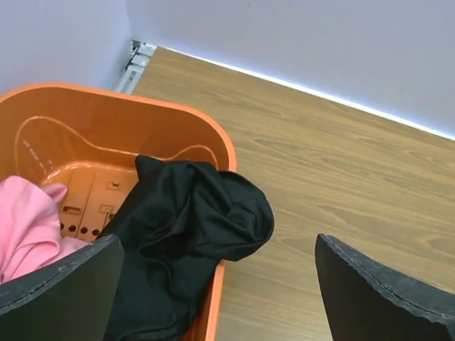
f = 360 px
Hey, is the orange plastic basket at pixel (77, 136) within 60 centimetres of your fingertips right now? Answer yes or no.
Yes.
